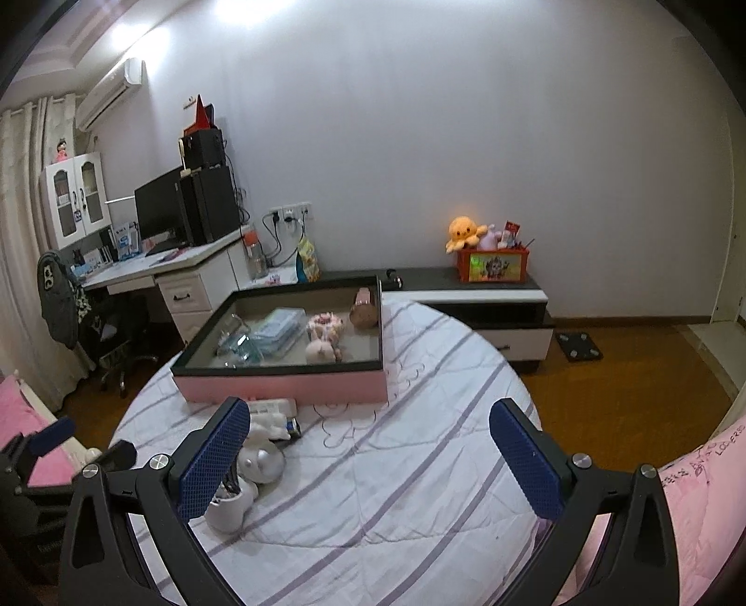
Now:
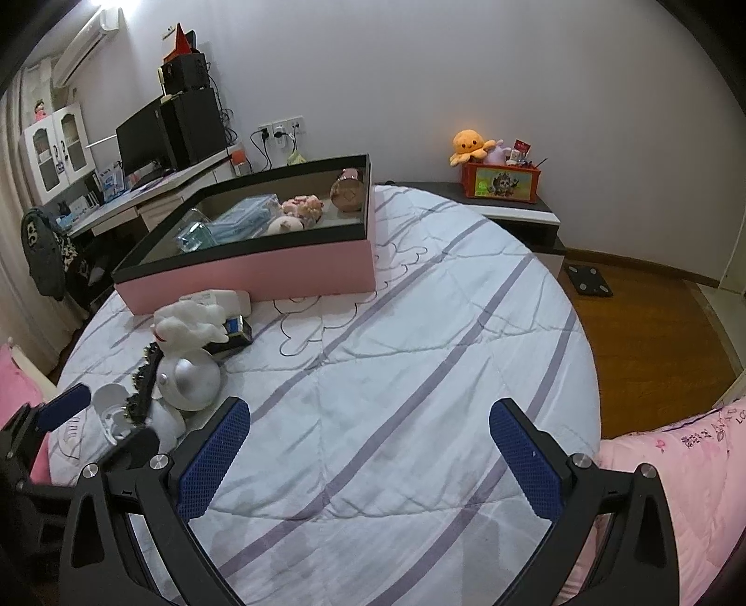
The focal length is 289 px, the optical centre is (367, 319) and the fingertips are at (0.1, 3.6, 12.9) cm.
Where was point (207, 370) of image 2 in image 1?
[276, 456]
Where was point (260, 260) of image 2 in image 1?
[304, 379]
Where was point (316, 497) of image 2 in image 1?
[357, 533]
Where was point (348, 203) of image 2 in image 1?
[363, 320]
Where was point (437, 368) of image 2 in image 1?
[429, 455]
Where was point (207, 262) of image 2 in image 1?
[259, 376]
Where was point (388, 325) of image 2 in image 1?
[397, 427]
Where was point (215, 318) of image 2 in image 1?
[280, 422]
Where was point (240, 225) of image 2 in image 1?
[277, 338]
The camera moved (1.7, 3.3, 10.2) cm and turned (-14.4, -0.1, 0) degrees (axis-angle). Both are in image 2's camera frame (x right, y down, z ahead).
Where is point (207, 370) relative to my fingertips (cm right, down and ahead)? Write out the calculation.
In image 1: (276, 456)
Lens distortion: too large to triangulate
Depth by eye: about 15.7 cm
Right of the camera: about -9.9 cm
Down from the camera: about 3.1 cm
From the fingertips = (right, down, depth) - fingertips = (-9.9, 3.1, 15.7) - (0.1, 3.6, 12.9) = (-10.0, -0.5, 2.8) cm
Between the fingers? no
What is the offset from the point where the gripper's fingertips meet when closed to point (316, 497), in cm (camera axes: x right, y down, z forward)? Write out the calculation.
In image 1: (357, 533)
Lens distortion: too large to triangulate
Depth by eye: about 12.0 cm
Right of the camera: about -2.5 cm
Down from the camera: about 8.7 cm
From the fingertips = (right, down, depth) - fingertips = (-2.5, 8.7, 12.0) - (0.1, 3.6, 12.9) = (-2.6, 5.1, -0.9) cm
Between the fingers? no
